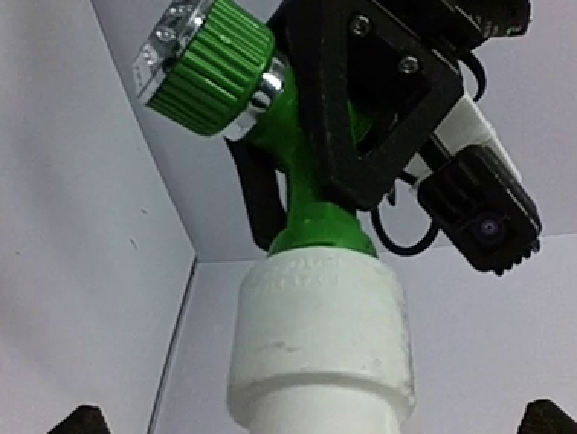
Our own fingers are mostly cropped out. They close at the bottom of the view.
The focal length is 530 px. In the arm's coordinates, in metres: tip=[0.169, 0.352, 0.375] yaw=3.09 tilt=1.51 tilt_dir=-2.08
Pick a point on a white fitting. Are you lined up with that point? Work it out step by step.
White fitting: pixel (321, 393)
Where the gripper would land if lowered straight down: left of the picture
Offset right in the picture: about -0.019 m (measured in the arm's xy plane; from this camera angle, the point appears right of the landing spot)
Offset up in the picture: about 0.004 m
Picture right, in the arm's axes = (cos(yaw), sin(yaw)) = (cos(3.09), sin(3.09)) = (-0.999, 0.052)
Picture up, in the arm's axes = (-sin(yaw), cos(yaw)) = (-0.052, -0.999)
Move = offset right * picture right + offset up * picture up = -0.019 * (-0.999, 0.052) + 0.004 * (-0.052, -0.999) = (0.019, -0.005) m
Target = tip + move = (0.169, 0.352) + (0.019, -0.005) = (0.188, 0.347) m
Distance to move = sqrt(0.019^2 + (-0.005)^2) = 0.01965 m
Lined up (within 0.02 m)? 0.01965 < 0.02, so yes
